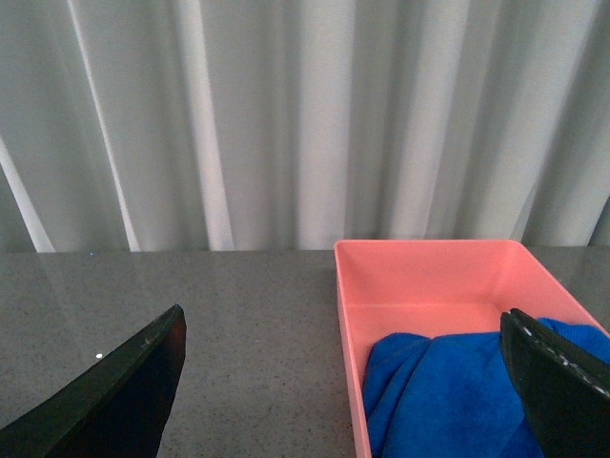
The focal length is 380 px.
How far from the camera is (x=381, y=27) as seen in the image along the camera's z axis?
50.5cm

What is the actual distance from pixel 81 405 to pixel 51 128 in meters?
0.666

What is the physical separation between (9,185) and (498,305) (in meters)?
0.802

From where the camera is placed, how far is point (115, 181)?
0.625 metres

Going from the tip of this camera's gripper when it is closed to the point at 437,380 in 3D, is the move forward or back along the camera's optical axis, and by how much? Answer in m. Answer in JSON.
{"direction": "forward", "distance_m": 0.253}

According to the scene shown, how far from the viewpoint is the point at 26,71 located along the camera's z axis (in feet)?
1.785

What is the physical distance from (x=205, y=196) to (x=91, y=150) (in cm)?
20.1

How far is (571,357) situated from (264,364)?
0.423 meters

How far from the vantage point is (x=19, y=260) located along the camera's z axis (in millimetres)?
664

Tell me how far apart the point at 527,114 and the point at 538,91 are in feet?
0.108

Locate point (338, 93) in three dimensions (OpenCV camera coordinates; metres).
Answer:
(0.050, -0.208, 0.564)

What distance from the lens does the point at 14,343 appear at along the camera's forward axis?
1.613 ft

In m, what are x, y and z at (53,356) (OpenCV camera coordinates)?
(-0.317, 0.155, 0.473)

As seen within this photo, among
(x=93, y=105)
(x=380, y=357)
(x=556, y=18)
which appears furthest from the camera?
(x=93, y=105)

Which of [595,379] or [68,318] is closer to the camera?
[595,379]

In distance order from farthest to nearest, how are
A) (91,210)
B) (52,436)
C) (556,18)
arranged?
(91,210) → (556,18) → (52,436)

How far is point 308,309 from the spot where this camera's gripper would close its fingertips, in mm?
466

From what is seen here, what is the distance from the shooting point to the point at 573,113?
0.558 meters

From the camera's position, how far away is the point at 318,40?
0.527 m

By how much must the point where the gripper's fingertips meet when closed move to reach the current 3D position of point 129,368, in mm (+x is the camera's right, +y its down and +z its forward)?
(-43, 5, -25)

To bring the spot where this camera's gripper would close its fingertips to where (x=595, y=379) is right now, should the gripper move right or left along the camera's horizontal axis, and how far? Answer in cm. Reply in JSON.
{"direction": "right", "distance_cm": 4.7}

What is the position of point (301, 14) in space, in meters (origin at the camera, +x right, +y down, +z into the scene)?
(-0.005, -0.294, 0.507)

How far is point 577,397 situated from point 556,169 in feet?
2.146

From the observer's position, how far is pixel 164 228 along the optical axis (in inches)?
26.60

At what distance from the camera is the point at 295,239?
0.688 metres

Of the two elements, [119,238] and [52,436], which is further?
[119,238]
